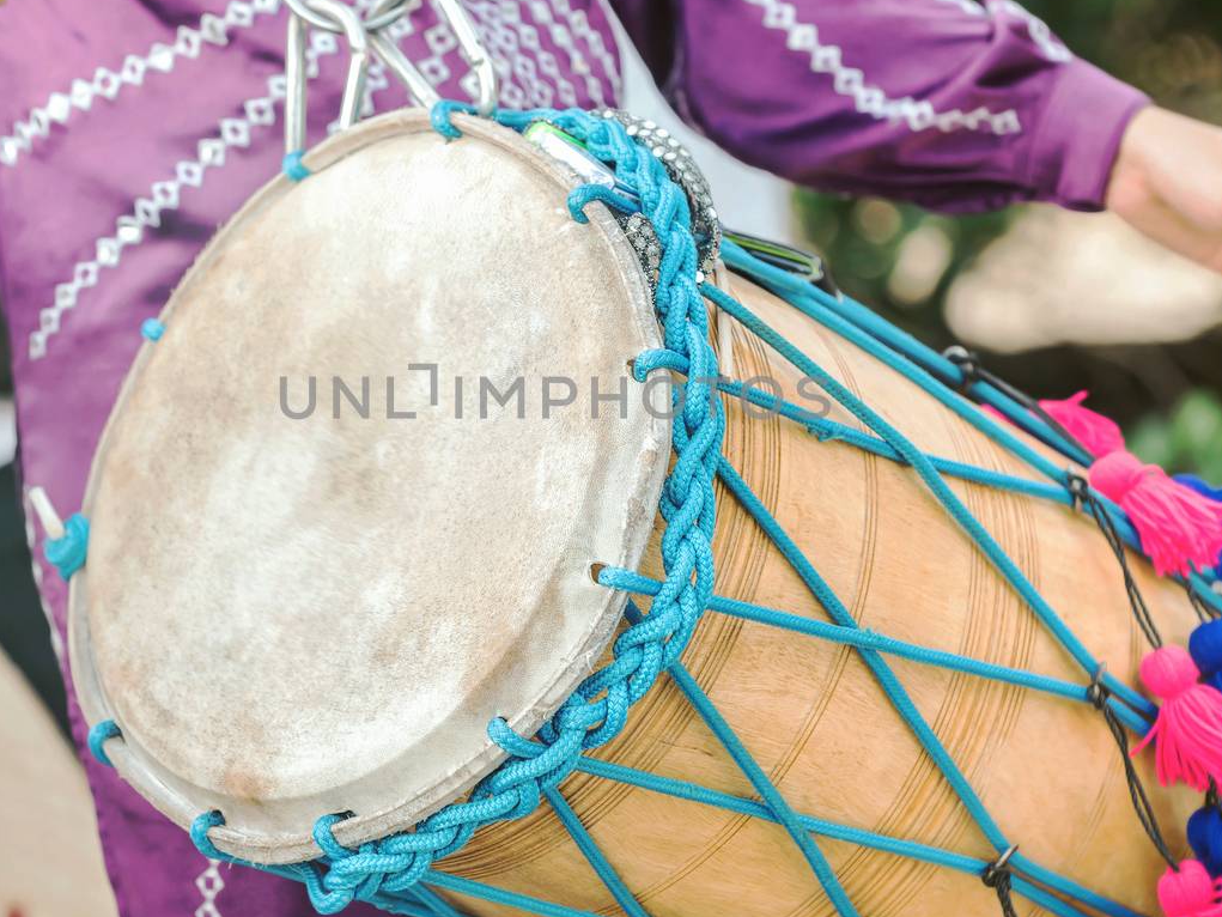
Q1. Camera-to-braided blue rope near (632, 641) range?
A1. 94.5 cm

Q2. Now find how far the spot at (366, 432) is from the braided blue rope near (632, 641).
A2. 16.0 cm

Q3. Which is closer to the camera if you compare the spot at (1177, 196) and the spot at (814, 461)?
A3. the spot at (814, 461)

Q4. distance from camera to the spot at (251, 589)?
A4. 102.0 cm

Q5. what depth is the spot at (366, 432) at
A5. 101.8 cm

